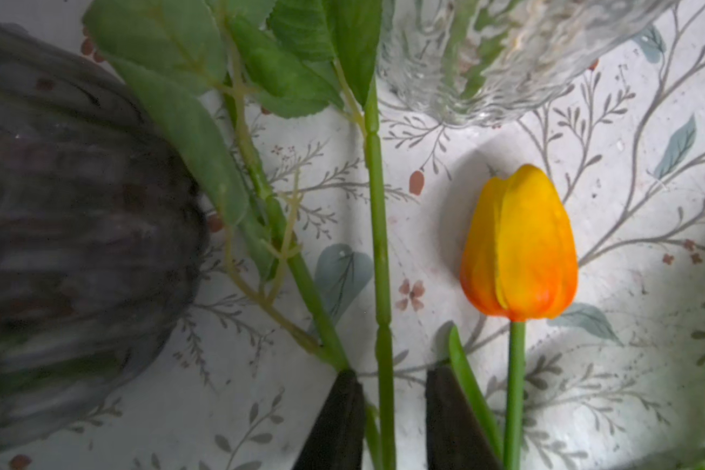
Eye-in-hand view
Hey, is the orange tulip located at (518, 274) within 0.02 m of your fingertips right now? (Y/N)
N.
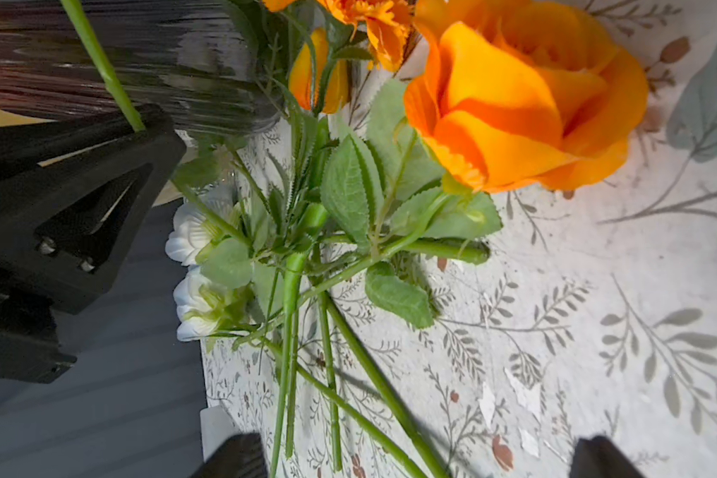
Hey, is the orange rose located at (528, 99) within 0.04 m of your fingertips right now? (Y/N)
N.
